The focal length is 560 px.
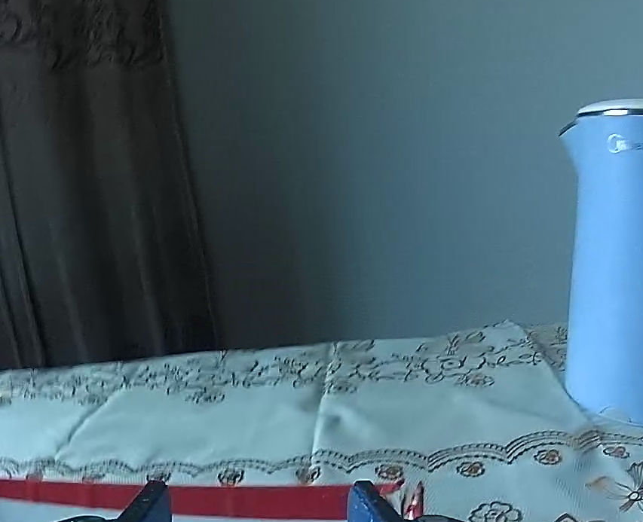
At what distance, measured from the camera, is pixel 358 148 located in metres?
1.142

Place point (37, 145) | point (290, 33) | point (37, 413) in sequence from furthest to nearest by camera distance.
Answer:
1. point (290, 33)
2. point (37, 145)
3. point (37, 413)

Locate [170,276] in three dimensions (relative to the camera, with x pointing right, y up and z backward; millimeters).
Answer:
(-354, -33, -1302)

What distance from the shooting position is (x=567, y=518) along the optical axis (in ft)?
0.871

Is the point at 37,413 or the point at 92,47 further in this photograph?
the point at 92,47

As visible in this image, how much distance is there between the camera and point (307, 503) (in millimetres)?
264

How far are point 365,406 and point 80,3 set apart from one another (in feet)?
3.664

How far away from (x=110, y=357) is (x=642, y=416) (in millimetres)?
1028

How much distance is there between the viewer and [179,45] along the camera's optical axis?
4.172 ft

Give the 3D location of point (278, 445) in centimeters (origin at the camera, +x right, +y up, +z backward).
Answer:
(-3.0, -13.1, -38.5)

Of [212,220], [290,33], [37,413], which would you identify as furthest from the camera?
[212,220]

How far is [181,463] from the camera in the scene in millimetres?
372

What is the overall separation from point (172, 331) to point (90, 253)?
0.971 ft

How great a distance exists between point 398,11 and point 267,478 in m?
0.985

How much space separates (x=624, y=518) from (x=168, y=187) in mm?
1211

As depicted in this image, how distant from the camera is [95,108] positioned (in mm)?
1134

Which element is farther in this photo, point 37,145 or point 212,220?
point 212,220

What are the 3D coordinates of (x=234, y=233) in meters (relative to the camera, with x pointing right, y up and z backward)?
(-0.199, 0.065, -1.300)

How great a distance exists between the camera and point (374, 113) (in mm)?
1117

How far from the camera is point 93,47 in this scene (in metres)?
1.119

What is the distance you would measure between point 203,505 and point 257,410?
17.8 centimetres

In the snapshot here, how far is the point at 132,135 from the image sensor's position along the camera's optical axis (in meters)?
1.208

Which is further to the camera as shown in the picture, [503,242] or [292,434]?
[503,242]
